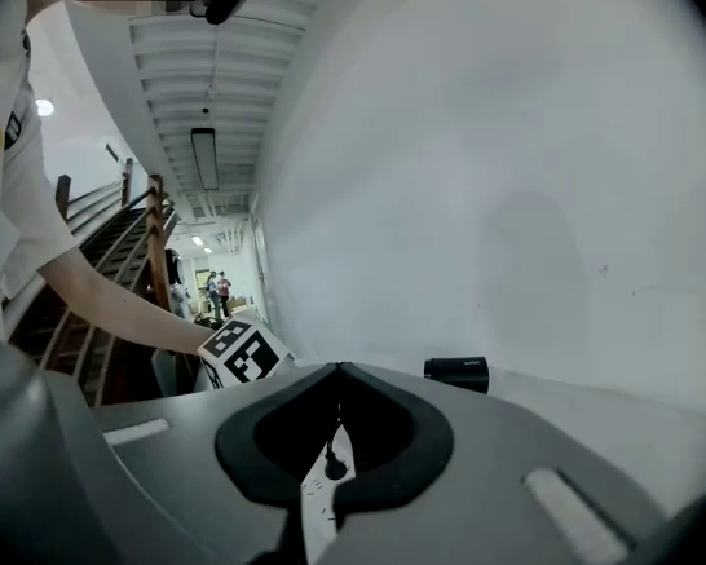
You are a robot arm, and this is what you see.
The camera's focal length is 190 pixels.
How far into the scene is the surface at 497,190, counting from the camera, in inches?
12.0
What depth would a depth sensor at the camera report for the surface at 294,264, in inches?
56.0
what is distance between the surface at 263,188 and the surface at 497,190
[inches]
88.9
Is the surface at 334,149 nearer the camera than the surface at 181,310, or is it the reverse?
surface at 334,149
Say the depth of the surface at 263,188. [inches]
75.9
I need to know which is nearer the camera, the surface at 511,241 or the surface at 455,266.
surface at 511,241
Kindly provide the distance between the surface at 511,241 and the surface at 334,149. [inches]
27.8
